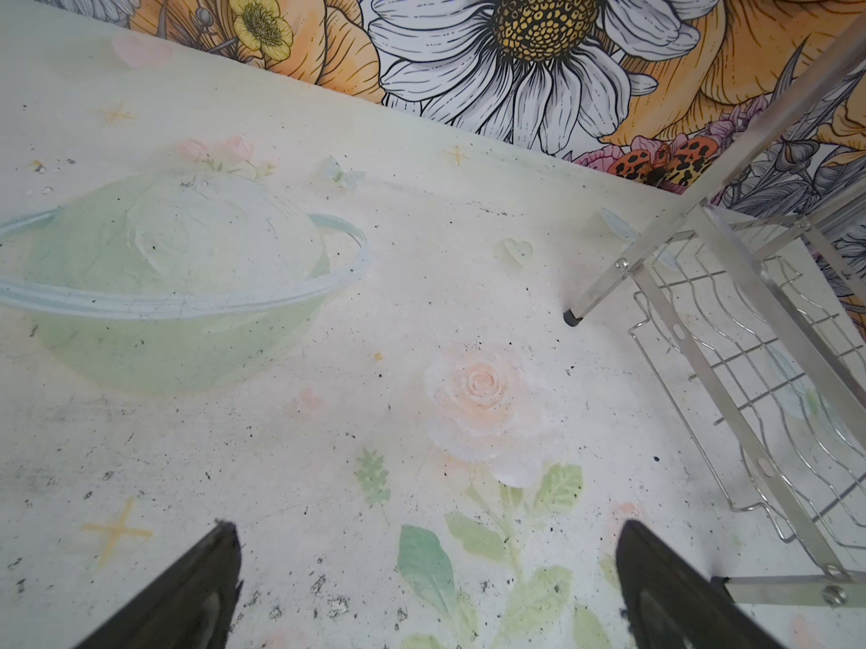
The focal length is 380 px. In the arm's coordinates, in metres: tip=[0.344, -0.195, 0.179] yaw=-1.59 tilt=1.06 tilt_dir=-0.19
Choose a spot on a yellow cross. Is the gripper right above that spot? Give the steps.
Yellow cross: pixel (117, 531)
Going straight down, the gripper lands at: (347, 575)
Error right in the picture ≈ -0.124 m
Error up in the picture ≈ 0.020 m
Picture right, in the arm's axes = (cos(yaw), sin(yaw)) = (cos(-1.59), sin(-1.59)) = (-0.019, -1.000)
Picture up, in the arm's axes = (-sin(yaw), cos(yaw)) = (1.000, -0.019)
Move = error right × picture right + error up × picture up = -0.124 × (-0.019, -1.000) + 0.020 × (1.000, -0.019) = (0.022, 0.124) m
Target = tip + move = (0.344, -0.195) + (0.022, 0.124) = (0.366, -0.071) m
Distance to move = √(0.022² + 0.124²) = 0.126 m
Lined up (within 0.02 m)? 0.126 ≥ 0.02, so no
